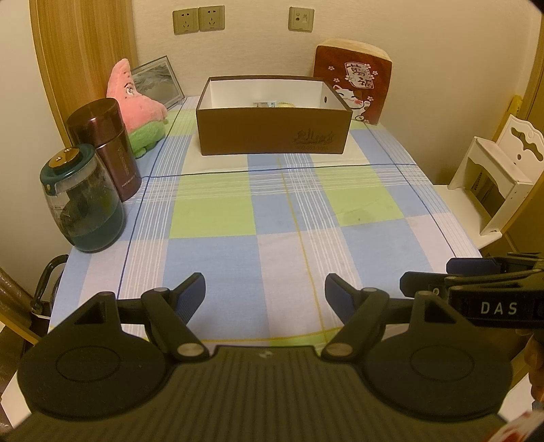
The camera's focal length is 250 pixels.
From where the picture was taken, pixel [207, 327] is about 0.31 m away.
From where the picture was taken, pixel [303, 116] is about 0.51 m away.
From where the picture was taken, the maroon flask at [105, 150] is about 0.38 m away.
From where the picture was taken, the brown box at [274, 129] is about 0.53 m away.
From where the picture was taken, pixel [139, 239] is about 0.40 m away.
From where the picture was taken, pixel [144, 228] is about 0.42 m away.
